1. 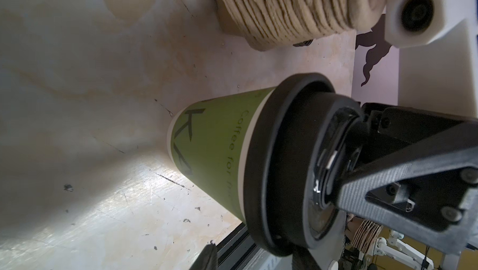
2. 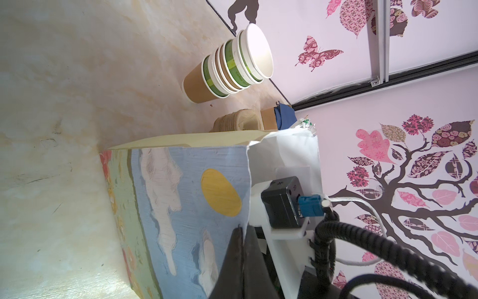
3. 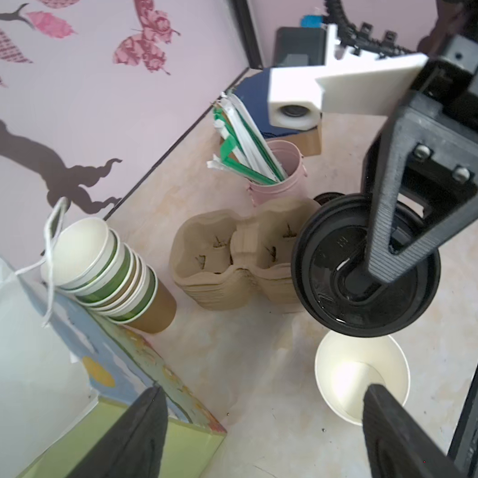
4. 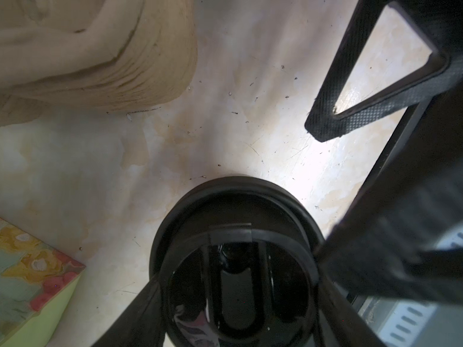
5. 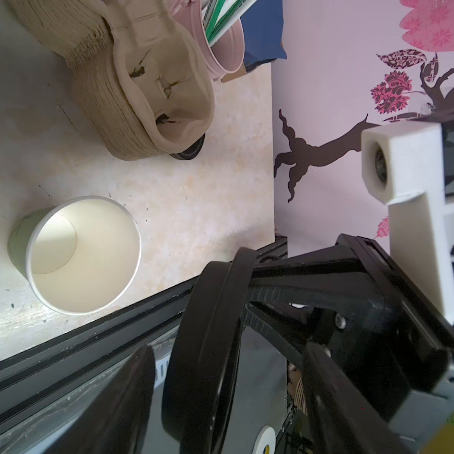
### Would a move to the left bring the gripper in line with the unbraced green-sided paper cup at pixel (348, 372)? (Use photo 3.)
no

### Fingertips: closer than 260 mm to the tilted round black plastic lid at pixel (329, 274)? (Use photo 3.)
yes

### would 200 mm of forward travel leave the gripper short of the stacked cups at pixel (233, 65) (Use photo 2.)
yes

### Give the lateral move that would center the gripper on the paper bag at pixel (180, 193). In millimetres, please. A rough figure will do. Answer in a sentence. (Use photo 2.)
In the left-right direction, the paper bag at pixel (180, 193) is displaced from the claw by 42 mm left.

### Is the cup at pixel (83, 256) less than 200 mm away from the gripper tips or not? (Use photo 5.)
no

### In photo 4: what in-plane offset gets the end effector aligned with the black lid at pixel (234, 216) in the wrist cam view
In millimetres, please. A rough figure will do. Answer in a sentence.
Aligning the claw with the black lid at pixel (234, 216) in the gripper frame takes 0 mm right and 37 mm up.

